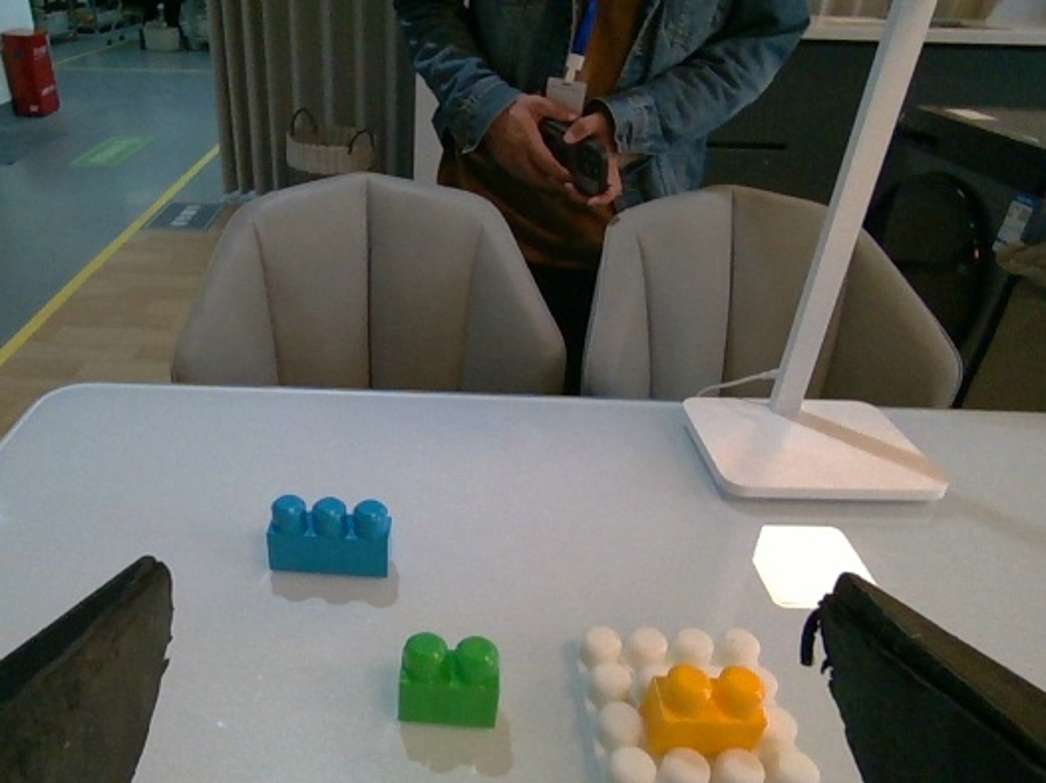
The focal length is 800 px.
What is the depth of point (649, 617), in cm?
60.7
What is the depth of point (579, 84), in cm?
101.6
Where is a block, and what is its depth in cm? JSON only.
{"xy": [327, 541], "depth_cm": 61.5}
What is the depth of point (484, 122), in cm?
102.9
